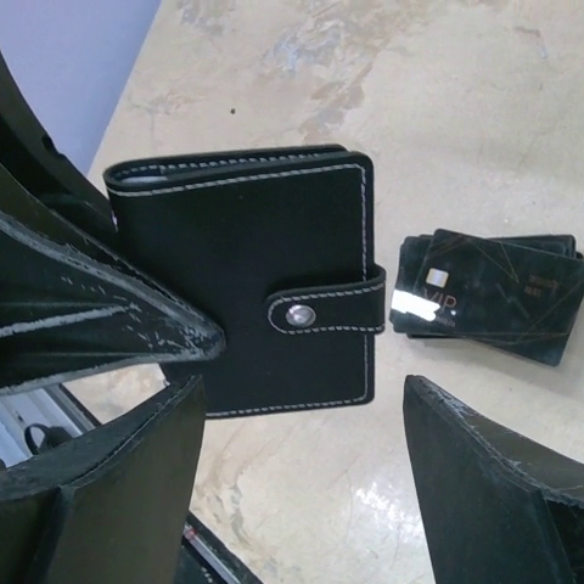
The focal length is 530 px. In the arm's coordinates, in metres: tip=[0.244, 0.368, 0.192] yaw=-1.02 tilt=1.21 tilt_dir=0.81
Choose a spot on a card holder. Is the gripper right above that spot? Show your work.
Card holder: at (246, 224)
Going straight down, the gripper lands at: (490, 430)
Error right in the image ≈ -0.010 m
Error up in the image ≈ 0.048 m
Image right, in the arm's axes = (cos(yaw), sin(yaw)) = (cos(-1.02), sin(-1.02)) = (0.523, -0.852)
Image up, in the arm's axes = (-sin(yaw), cos(yaw)) = (0.852, 0.523)
Move = error right × image right + error up × image up = -0.010 × (0.523, -0.852) + 0.048 × (0.852, 0.523) = (0.036, 0.034) m
Goal = tip + move = (0.244, 0.368) + (0.036, 0.034) = (0.280, 0.402) m
Length of the move = √(0.036² + 0.034²) = 0.050 m
Lined up (within 0.02 m)? 0.050 ≥ 0.02, so no
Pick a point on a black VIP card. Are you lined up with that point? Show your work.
Black VIP card: at (504, 288)
Going straight down, the gripper lands at: (490, 430)
Error right in the image ≈ 0.024 m
Error up in the image ≈ 0.069 m
Image right, in the arm's axes = (cos(yaw), sin(yaw)) = (cos(-1.02), sin(-1.02)) = (0.523, -0.852)
Image up, in the arm's axes = (-sin(yaw), cos(yaw)) = (0.852, 0.523)
Move = error right × image right + error up × image up = 0.024 × (0.523, -0.852) + 0.069 × (0.852, 0.523) = (0.071, 0.016) m
Goal = tip + move = (0.244, 0.368) + (0.071, 0.016) = (0.315, 0.384) m
Length of the move = √(0.071² + 0.016²) = 0.073 m
Lined up (within 0.02 m)? 0.073 ≥ 0.02, so no
